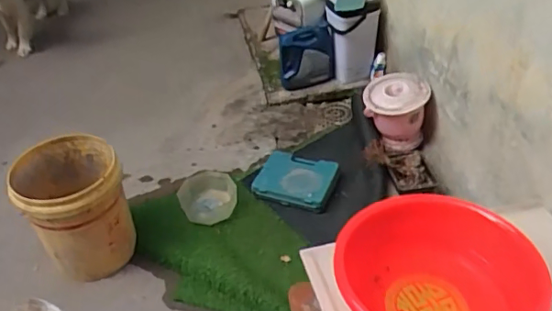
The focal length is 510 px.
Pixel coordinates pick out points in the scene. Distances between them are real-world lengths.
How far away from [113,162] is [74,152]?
0.437ft

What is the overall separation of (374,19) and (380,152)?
56.2 cm

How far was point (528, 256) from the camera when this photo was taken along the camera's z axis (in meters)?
0.92

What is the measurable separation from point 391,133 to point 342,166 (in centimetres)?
23.6

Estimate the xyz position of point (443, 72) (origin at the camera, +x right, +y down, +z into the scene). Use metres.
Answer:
(0.567, -0.280, 1.744)

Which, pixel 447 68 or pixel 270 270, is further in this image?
pixel 447 68

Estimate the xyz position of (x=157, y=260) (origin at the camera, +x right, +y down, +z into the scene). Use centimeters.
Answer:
(-35.6, 31.3, 153.6)

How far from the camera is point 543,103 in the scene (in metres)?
1.31

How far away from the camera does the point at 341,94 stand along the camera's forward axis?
2.07 meters

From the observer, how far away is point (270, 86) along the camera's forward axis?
2.10 metres

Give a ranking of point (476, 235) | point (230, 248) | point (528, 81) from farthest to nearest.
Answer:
point (230, 248)
point (528, 81)
point (476, 235)

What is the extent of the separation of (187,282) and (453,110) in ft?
3.32

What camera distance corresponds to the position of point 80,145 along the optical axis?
4.913 ft

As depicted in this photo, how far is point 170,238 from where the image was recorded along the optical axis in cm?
159.5

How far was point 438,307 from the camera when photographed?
989mm

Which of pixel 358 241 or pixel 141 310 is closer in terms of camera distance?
pixel 358 241

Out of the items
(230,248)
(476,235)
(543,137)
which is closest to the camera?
(476,235)

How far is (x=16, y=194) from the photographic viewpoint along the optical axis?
1311mm

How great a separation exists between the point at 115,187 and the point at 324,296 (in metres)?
0.68

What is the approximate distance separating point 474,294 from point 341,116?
1.21m

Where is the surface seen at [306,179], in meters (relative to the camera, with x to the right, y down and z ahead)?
(0.099, 0.077, 1.660)

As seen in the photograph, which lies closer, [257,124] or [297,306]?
[297,306]

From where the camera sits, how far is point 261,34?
2344mm
